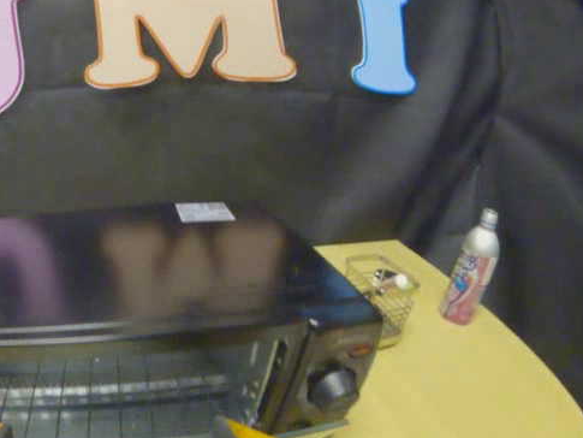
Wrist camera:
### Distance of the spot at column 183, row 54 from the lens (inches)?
23.0 in.

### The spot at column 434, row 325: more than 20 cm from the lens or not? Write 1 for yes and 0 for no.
1

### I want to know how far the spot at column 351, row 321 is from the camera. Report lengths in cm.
21.3 cm or so.

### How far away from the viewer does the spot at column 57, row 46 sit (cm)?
Roughly 50.0 cm.

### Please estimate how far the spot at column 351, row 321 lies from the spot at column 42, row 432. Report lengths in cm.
Around 24.4 cm.

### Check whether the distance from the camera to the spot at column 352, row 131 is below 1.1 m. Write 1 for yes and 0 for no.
1

